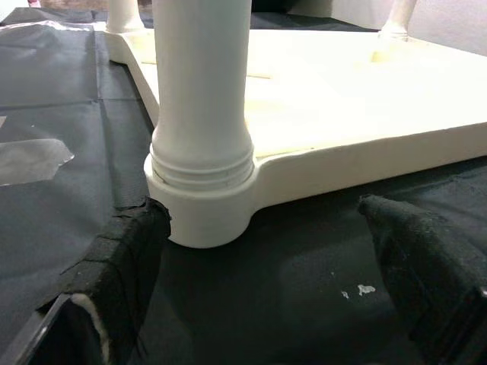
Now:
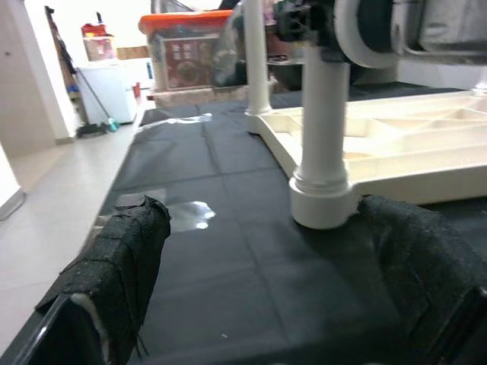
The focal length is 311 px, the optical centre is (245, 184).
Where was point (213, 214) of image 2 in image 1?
[70, 156]
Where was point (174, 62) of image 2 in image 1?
out of view
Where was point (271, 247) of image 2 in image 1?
hidden
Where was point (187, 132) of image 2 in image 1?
[66, 41]
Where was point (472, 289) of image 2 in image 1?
on the gripper
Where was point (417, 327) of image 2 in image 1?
on the gripper
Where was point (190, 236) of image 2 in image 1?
[21, 193]
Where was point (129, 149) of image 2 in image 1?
out of view
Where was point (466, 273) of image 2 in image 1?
on the gripper
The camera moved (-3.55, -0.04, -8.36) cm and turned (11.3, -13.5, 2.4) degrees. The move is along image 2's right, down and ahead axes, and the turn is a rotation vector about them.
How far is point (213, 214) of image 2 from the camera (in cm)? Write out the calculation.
Same point in image 1: (70, 156)
Lens distortion: small
Corrected for the turn = (70, 156) rotated by (-11.3, 13.5, -2.4) degrees = (157, 223)
Parallax in x = 157 − 213 = -56 px
Pixels from centre = 157 − 245 = -88 px
Depth = (focal length × move right − pixels from centre × move ahead) ÷ parallax = (311 × (-3.55) − (-88) × (-8.36)) ÷ (-56) = (-1104.05 − 735.68) ÷ (-56) = -1839.73 ÷ (-56) = 32.9 cm
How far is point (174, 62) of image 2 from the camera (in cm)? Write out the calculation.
Same point in image 1: out of view, so can't triangulate
Estimated depth ≈ 119.8 cm
